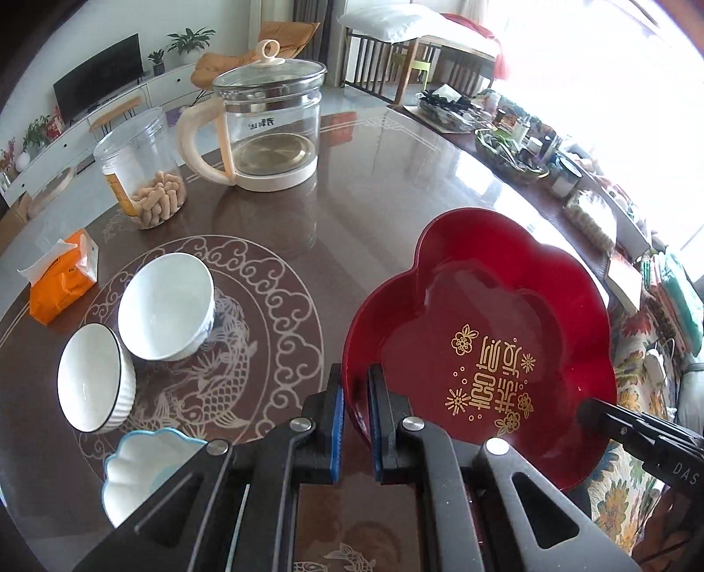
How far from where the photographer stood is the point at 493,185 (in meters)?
0.462

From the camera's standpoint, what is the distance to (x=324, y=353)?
0.266 meters

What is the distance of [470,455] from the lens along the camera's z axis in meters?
0.065

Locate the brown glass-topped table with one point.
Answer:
(352, 185)

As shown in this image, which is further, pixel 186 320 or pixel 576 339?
pixel 186 320

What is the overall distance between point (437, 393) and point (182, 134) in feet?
1.235

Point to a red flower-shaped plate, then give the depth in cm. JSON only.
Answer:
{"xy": [484, 325], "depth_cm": 16.0}

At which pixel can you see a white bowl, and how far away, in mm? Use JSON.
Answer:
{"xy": [167, 308], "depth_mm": 236}

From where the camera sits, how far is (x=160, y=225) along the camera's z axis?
0.314m

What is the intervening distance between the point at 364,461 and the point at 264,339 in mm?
155

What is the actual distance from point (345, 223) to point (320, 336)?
0.528 feet

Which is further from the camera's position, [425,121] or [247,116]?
[425,121]

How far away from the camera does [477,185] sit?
450 millimetres

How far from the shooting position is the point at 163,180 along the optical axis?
27.9cm

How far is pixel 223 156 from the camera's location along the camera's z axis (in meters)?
0.315

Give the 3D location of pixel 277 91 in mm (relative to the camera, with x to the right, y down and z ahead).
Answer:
(-92, -247, 235)

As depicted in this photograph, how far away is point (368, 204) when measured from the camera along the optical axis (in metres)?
0.375

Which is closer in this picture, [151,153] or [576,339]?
[576,339]

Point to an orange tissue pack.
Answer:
(61,276)

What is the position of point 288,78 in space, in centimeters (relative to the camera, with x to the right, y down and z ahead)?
(-7.9, -26.1, 22.7)

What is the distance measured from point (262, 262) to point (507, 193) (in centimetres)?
47.8

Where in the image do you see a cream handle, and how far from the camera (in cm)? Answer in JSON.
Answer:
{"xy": [193, 144], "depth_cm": 25.5}
